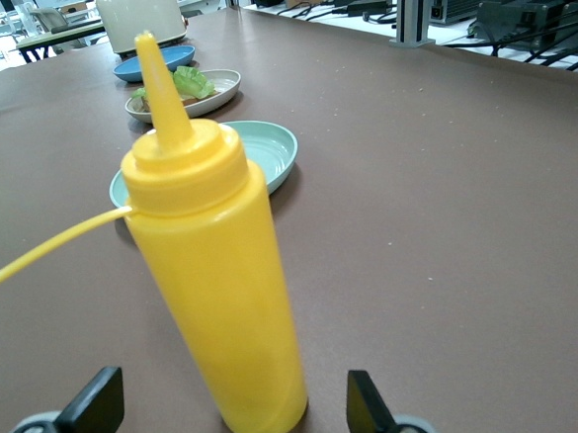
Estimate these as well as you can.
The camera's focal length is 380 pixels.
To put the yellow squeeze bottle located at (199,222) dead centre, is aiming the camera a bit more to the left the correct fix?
yes
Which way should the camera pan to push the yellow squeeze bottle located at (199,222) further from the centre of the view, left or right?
right
